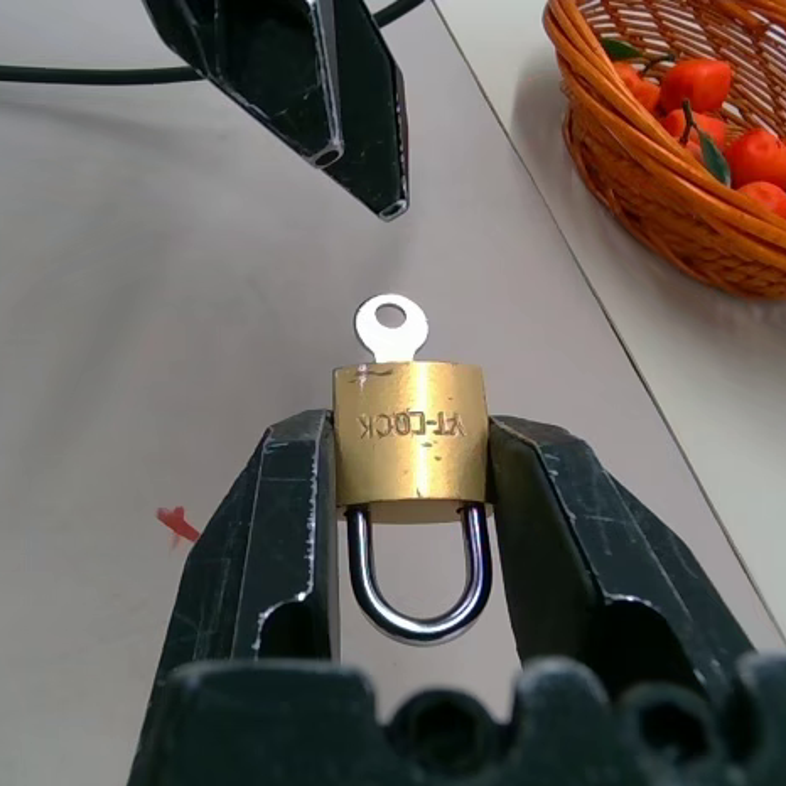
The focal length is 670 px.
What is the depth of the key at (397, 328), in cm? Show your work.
True size ≈ 1.2 cm
Opposite edges: (355, 328), (427, 328)
Apparent size = 427 - 355 = 72 px
Distance from the camera = focal length · true size / apparent size = 670 · 1.2 / 72 = 11.2 cm
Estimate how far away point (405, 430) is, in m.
0.096
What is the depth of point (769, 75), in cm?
44.9
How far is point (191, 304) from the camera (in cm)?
23.2
